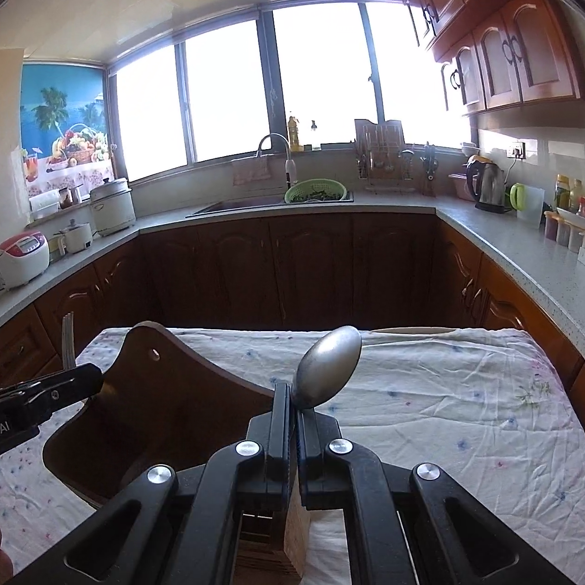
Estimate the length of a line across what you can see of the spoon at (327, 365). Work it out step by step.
Physical size ≈ 3.7 cm
Edges: (292, 404), (359, 332)
Size in the image = sqrt((359 - 292)^2 + (404 - 332)^2) = 98 px
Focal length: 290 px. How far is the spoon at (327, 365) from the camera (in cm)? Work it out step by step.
Distance = focal length * physical size / size in the image = 290 * 3.7 / 98 = 10.9 cm
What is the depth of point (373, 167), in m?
1.29
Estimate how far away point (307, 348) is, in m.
0.39
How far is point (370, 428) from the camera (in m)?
0.27
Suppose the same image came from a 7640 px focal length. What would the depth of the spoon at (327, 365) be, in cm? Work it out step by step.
Distance = focal length * physical size / size in the image = 7640 * 3.7 / 98 = 288.4 cm
